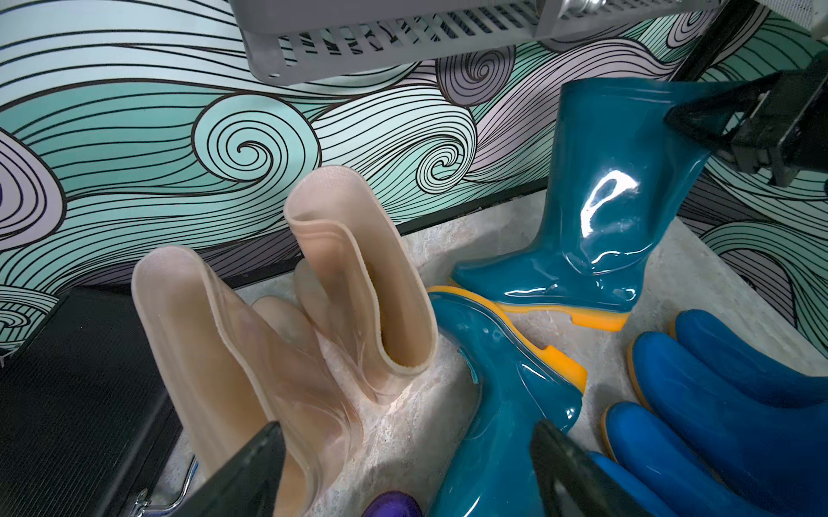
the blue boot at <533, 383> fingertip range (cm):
31.3
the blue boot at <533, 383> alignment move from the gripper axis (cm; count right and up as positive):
[15.2, -19.4]
